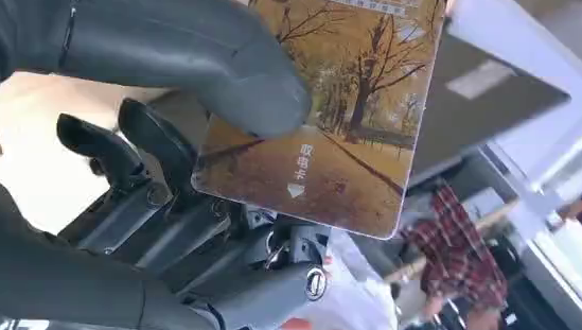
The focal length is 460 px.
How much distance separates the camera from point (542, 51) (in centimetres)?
54.5

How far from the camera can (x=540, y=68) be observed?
0.555 meters

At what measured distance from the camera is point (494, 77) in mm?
433

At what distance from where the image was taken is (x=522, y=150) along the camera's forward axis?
63.2cm

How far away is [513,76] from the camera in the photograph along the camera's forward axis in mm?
432

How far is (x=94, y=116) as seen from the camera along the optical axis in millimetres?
452

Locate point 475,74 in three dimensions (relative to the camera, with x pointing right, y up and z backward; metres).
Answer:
(0.177, 0.086, -0.442)

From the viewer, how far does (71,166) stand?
489 mm

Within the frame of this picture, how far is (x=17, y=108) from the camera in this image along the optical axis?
398 millimetres

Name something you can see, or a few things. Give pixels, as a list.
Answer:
- card (339, 83)

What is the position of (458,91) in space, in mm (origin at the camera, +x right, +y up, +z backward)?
(154, 67, -424)
